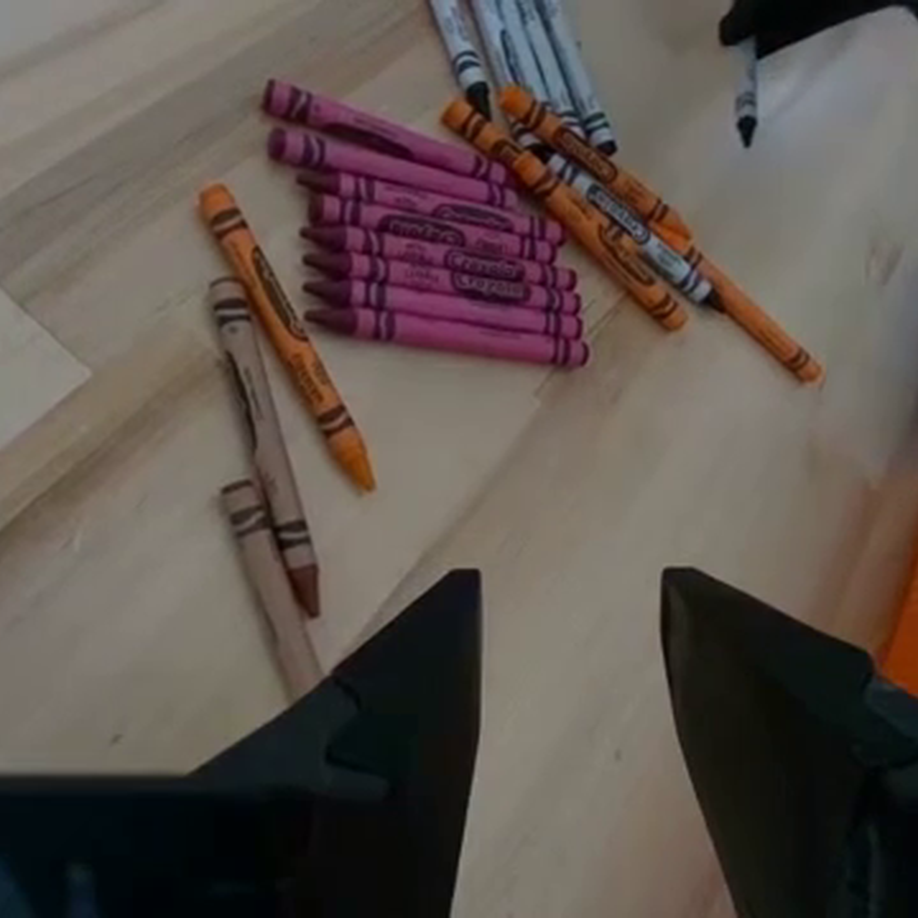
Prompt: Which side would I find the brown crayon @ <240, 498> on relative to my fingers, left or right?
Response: left

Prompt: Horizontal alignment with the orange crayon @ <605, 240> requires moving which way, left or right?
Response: right

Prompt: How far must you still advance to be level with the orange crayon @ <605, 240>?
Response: 20.0 cm

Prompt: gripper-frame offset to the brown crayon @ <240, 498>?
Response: left 7.7 cm / down 2.3 cm / forward 9.6 cm

